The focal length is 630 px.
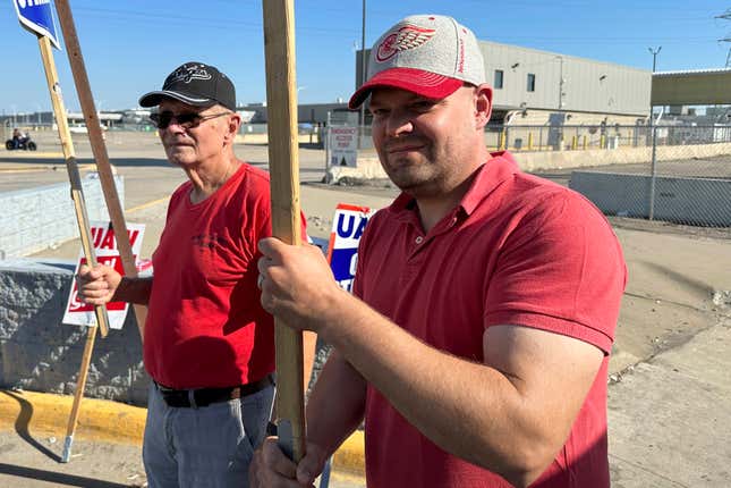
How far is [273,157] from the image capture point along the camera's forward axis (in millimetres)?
1304

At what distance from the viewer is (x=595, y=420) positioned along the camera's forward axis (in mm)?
1421

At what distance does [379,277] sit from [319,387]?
40cm

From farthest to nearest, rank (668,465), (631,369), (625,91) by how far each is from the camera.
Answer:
1. (625,91)
2. (631,369)
3. (668,465)

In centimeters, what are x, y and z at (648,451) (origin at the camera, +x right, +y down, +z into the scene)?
(174, 127, 386)

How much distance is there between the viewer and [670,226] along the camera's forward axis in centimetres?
1230

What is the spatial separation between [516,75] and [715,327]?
42.2 metres

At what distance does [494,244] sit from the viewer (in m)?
1.33

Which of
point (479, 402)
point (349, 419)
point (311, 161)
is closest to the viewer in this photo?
point (479, 402)

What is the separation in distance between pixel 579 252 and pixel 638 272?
24.9 feet

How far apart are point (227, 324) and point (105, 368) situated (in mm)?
2240

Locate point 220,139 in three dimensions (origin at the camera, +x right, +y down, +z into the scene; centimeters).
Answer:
(-63, -45, 271)

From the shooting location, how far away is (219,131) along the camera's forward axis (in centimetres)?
272

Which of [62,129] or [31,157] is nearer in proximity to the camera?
[62,129]

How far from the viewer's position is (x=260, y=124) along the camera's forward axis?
74500mm

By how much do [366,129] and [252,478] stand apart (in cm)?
2993

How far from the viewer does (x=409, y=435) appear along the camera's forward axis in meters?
1.52

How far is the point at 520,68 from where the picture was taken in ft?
150

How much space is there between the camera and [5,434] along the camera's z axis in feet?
14.0

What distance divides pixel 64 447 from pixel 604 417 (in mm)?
3690

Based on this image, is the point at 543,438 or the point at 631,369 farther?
the point at 631,369

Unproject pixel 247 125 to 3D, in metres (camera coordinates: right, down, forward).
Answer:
(-12.32, -12.38, 65.56)

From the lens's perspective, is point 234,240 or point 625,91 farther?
point 625,91
